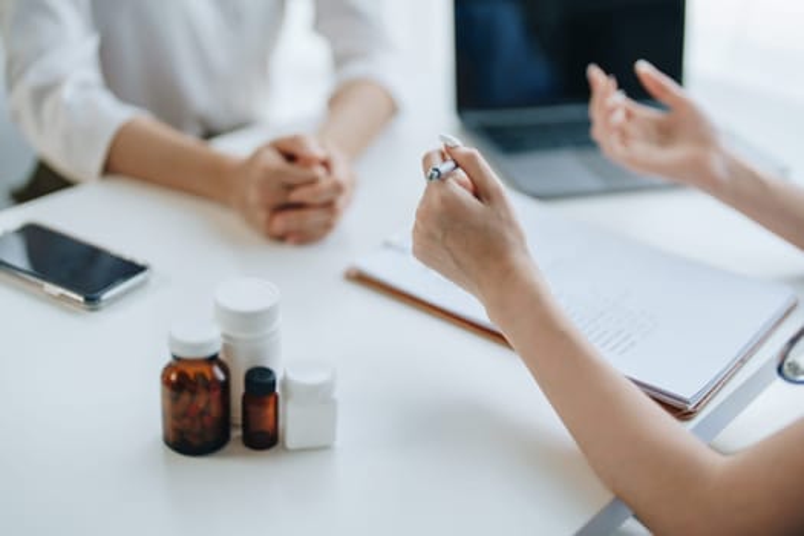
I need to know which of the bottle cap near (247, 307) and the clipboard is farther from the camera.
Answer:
the clipboard
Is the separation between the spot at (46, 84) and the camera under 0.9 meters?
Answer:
no
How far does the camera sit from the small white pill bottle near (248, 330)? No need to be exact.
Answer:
about 0.91 meters
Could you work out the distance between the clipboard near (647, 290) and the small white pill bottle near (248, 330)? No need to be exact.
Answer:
about 0.33 meters
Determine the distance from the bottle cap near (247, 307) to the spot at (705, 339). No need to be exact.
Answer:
about 0.34 meters
